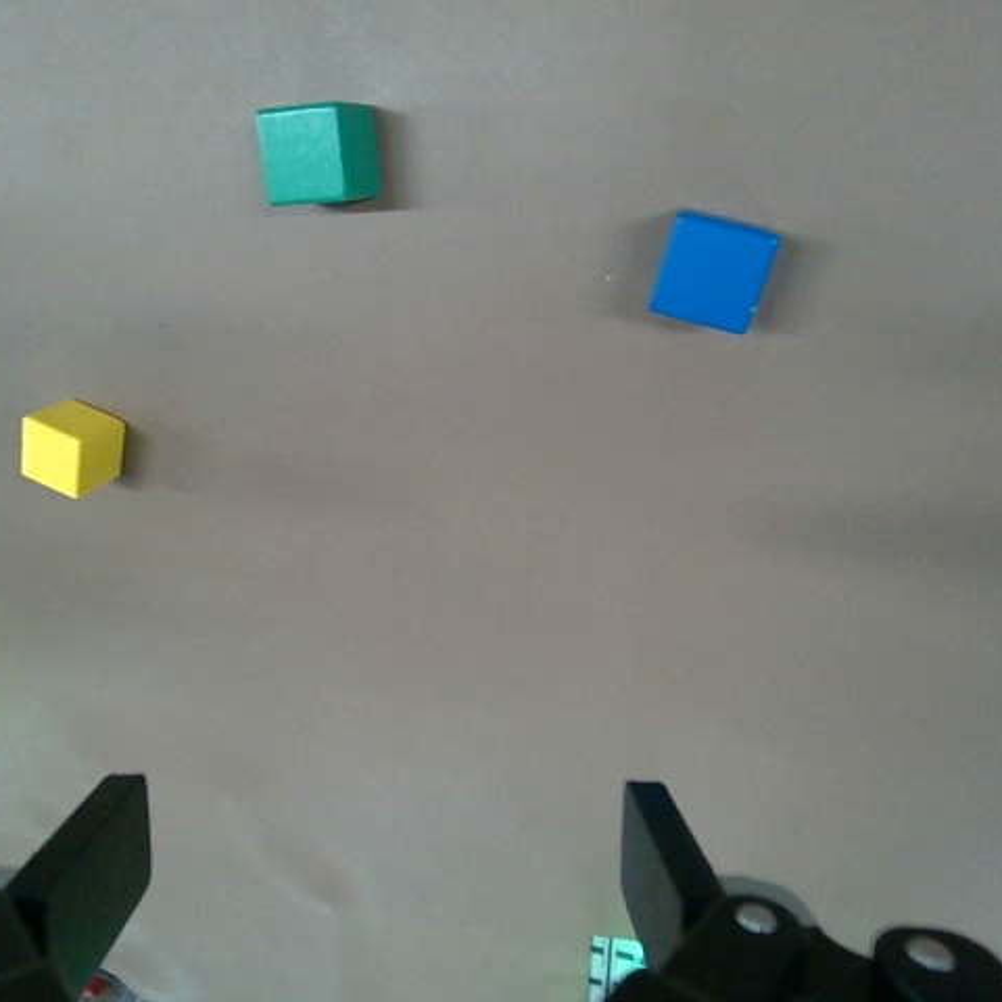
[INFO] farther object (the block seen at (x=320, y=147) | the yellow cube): yellow cube
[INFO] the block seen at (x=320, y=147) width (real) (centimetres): 6.4
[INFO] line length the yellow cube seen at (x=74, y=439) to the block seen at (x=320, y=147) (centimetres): 27.8
